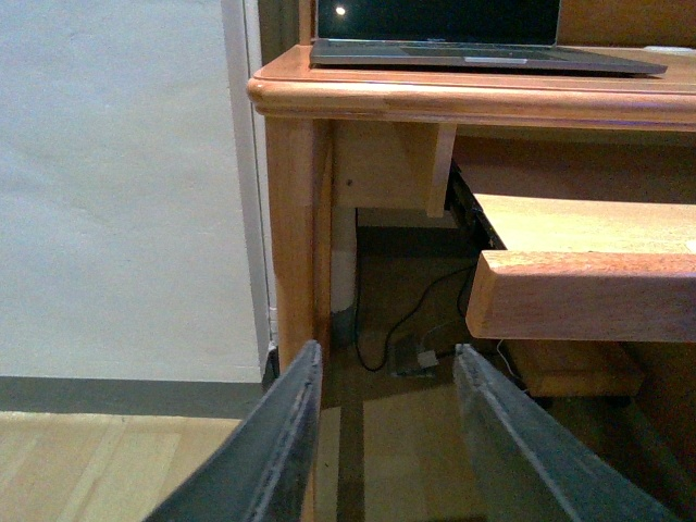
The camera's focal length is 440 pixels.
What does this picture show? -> It shows a wooden desk with a laptop on top, a pulled-out drawer-like part on the right, and some cables on the floor underneath, with dark gripper fingers in the foreground.
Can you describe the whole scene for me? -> A wooden desk stands next to a pale wall, with an open laptop resting on its top. Below the desktop, a drawer or tray sticks out on the right, and black cables run down to the floor in the shadowy space underneath. Two blurry, dark gripper fingers reach in from the bottom of the view.
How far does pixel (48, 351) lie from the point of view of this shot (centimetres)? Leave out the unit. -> 83.7
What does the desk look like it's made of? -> It looks like it's made of wood.
